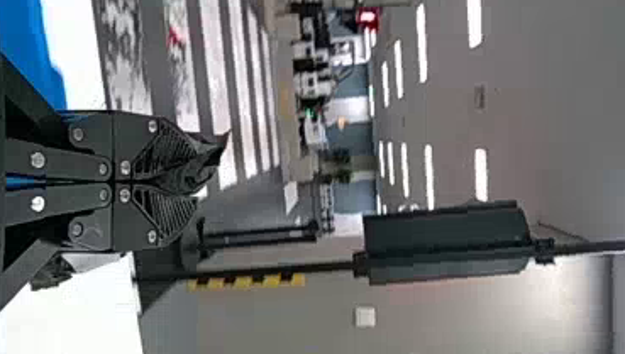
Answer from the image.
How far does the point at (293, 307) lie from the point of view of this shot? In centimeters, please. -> Depth: 230.2 centimeters.
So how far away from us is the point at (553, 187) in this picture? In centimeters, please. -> It's about 280.4 centimeters away.
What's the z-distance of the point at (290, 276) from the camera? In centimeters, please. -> Approximately 224.9 centimeters.
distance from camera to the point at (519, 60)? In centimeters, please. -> Depth: 315.9 centimeters.
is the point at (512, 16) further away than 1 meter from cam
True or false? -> True.
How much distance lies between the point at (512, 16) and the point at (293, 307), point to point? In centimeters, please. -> I get 306.1 centimeters.
